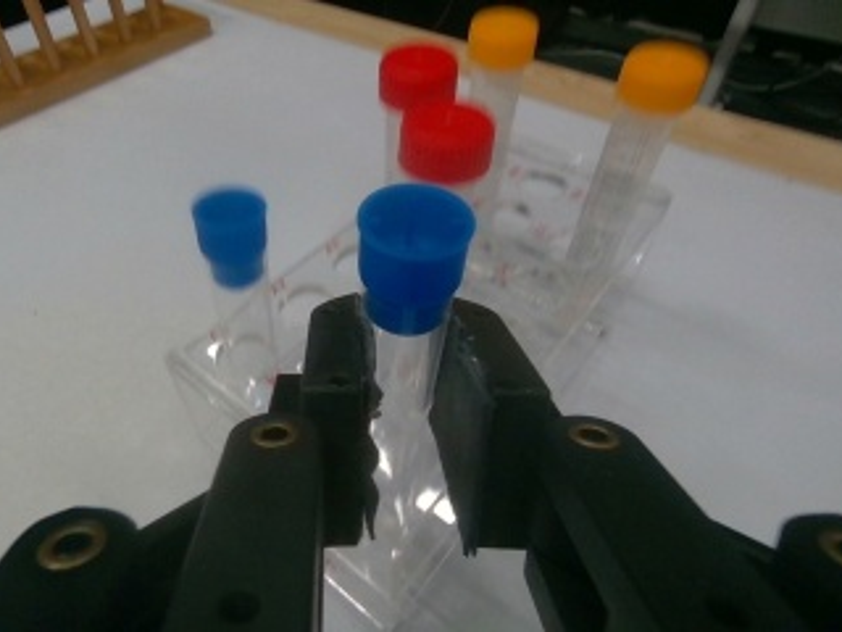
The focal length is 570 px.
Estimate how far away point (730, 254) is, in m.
0.27
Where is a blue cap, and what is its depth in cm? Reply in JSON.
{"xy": [417, 222], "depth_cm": 6.9}
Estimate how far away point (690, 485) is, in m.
0.20
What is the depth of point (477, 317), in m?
0.10
